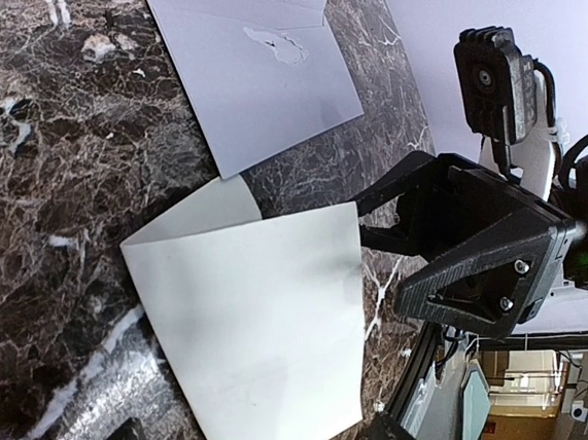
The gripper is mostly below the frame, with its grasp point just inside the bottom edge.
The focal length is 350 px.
**Question:** Would moving the gripper 8 centimetres in its pointing direction leave it still before the envelope near x=252, y=303?
**Answer:** No

**Question:** The envelope near x=252, y=303: does the gripper go up or down in its camera picture to point straight at it?
**Answer:** Up

**Question:** Which direction and how far sideways to align the fingertips with the envelope near x=252, y=303?
**Answer:** Left: 0.2 centimetres

